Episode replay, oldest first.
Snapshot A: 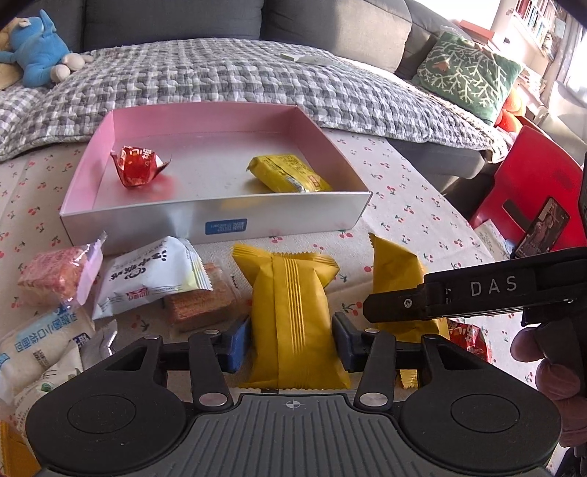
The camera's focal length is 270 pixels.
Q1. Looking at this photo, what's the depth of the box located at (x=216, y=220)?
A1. 19.2 cm

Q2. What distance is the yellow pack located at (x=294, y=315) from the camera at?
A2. 12.7 cm

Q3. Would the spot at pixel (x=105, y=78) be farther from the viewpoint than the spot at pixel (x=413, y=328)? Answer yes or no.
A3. yes

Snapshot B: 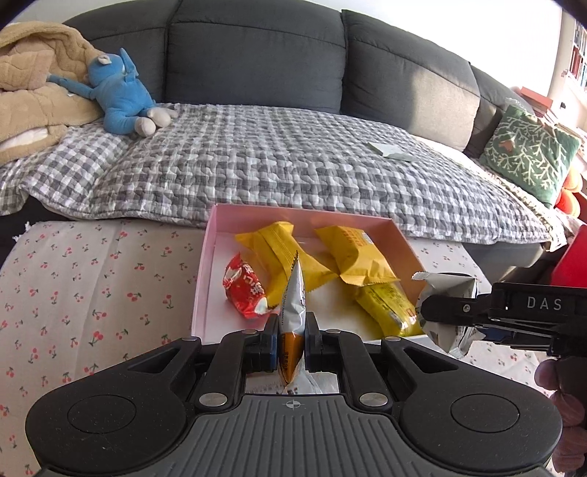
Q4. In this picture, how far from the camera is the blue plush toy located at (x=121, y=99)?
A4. 47.0 cm

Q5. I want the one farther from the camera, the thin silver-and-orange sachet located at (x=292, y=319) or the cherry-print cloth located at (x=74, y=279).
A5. the cherry-print cloth

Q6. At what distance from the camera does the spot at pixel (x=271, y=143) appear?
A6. 47.8 cm

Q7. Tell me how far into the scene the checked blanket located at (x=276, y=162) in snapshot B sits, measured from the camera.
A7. 41.1 cm

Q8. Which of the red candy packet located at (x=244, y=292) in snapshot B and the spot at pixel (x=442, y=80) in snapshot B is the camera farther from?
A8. the spot at pixel (x=442, y=80) in snapshot B

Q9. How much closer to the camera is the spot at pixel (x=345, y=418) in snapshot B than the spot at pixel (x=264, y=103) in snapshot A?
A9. 26.3 cm

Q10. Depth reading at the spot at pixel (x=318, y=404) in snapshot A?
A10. 5.9 cm

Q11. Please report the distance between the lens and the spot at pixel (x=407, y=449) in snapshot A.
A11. 4.2 cm

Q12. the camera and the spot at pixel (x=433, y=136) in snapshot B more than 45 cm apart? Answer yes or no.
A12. yes

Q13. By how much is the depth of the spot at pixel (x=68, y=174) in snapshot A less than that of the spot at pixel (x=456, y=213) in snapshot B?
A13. 22.0 cm

